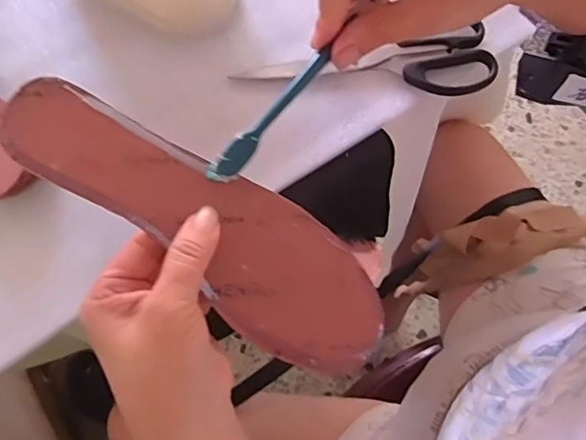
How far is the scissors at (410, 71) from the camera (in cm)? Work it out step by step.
Edge pixels: (229, 78), (484, 25)
Real span across the line of sight ≈ 20.3 cm
Span in pixels = √((484 - 229)² + (78 - 25)²) = 260 px
Focal length ≈ 540 px
Distance = focal length · real span / span in pixels = 540 · 20.3 / 260 = 42.2 cm
